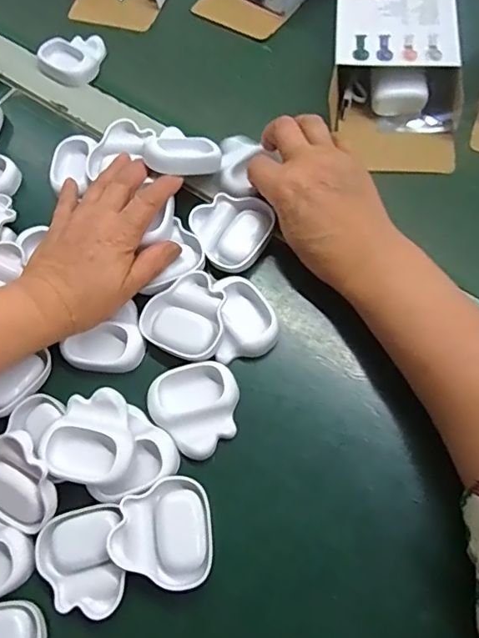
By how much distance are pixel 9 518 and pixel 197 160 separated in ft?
0.946

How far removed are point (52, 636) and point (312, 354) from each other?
9.62 inches

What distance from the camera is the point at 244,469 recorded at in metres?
0.360

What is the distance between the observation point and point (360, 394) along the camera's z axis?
373 mm

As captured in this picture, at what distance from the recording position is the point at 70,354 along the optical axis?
1.270ft

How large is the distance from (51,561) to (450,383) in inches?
10.64

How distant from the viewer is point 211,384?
0.381 m

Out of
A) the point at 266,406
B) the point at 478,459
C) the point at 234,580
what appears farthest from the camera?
the point at 266,406

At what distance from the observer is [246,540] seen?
0.346 metres

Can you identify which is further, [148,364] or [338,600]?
[148,364]

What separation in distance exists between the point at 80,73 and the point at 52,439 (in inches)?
13.69

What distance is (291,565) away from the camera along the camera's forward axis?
338 mm

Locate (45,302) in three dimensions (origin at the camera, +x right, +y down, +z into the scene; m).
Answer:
(-0.132, -0.011, 0.356)

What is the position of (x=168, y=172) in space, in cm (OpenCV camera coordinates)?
(-5.5, -11.4, 40.8)

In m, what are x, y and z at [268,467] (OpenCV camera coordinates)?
(0.019, 0.099, 0.359)

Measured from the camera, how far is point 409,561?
13.01 inches

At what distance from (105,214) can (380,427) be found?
0.795 feet

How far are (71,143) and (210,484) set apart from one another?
314mm

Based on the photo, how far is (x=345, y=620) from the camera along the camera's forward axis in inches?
12.71

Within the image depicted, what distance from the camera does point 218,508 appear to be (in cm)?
35.4

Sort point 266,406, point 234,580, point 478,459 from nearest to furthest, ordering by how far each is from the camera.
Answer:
point 478,459
point 234,580
point 266,406

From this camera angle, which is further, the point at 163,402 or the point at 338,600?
the point at 163,402

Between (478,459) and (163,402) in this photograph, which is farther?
(163,402)
